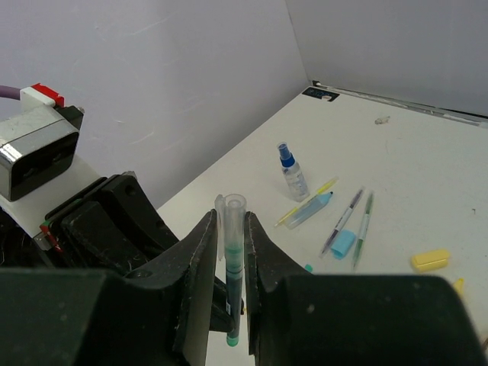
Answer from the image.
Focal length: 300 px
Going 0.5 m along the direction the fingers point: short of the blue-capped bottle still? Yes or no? no
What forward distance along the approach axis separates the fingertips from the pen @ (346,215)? 0.199 m
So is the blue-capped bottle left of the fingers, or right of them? right
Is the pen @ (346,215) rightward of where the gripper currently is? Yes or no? yes
